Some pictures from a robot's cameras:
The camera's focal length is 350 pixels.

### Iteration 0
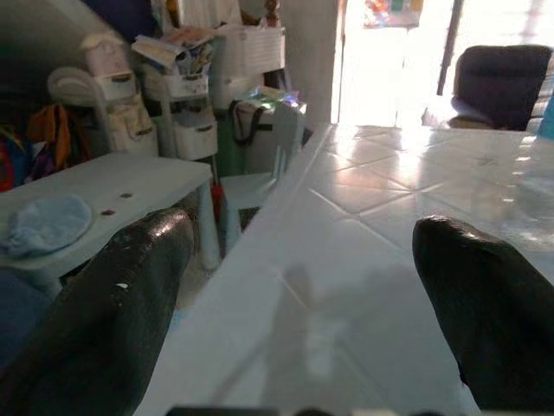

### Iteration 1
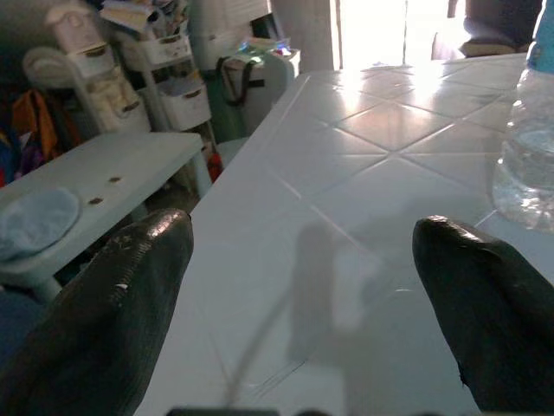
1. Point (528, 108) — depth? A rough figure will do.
19 cm
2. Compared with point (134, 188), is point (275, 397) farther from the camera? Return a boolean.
false
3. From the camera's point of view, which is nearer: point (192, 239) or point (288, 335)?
point (192, 239)
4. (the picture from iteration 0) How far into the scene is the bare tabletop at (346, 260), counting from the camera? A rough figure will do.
27 cm
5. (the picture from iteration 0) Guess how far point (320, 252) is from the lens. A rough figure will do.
28 cm
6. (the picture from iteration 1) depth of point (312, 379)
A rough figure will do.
15 cm
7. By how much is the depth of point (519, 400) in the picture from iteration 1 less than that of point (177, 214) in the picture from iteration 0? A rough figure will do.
3 cm
